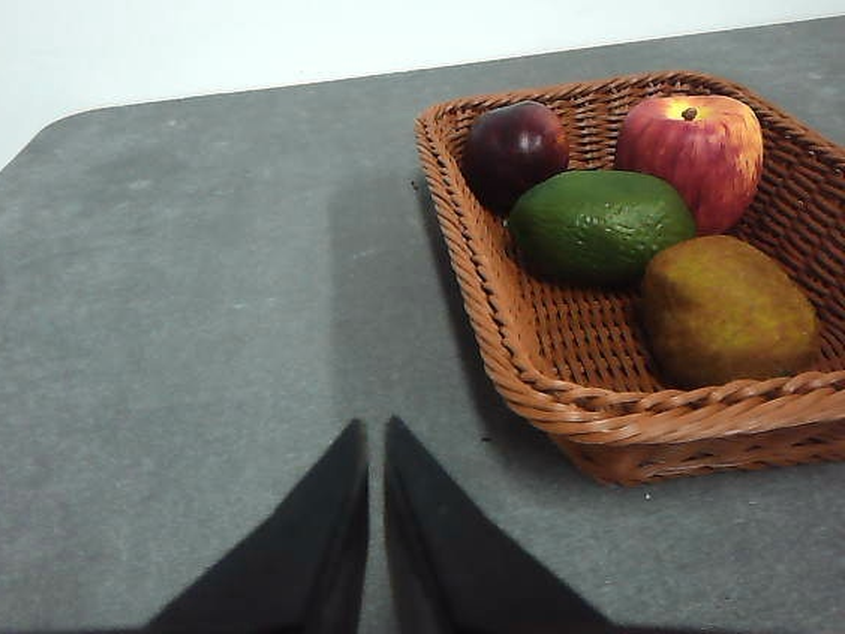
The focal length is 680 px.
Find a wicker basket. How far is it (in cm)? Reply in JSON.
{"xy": [564, 352], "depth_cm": 29.7}
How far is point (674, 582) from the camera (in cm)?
21.8
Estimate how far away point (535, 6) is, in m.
0.687
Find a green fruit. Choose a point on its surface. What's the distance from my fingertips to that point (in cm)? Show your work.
Where the fingertips would meet: at (382, 438), depth ≈ 12.3 cm
Green fruit: at (591, 225), depth ≈ 30.6 cm
Forward = object depth − fingertip depth = 30.6 − 12.3 = 18.3 cm
Right of the fingertips ≈ 9.5 cm
Down from the fingertips ≈ -5.2 cm
Straight-line distance = √(forward² + right² + down²) = √(18.3² + 9.5² + (-5.2)²) = 21.3 cm
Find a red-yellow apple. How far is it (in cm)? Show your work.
Location: (700, 143)
Opposite edges: (640, 103), (754, 195)
Apparent span = √((754 − 640)² + (195 − 103)²) = 146 px
Physical span ≈ 7.2 cm
Depth = focal length × physical span / apparent span = 680 × 7.2 / 146 = 33.5 cm
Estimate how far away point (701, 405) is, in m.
0.200
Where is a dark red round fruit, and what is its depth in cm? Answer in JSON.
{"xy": [517, 146], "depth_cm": 37.5}
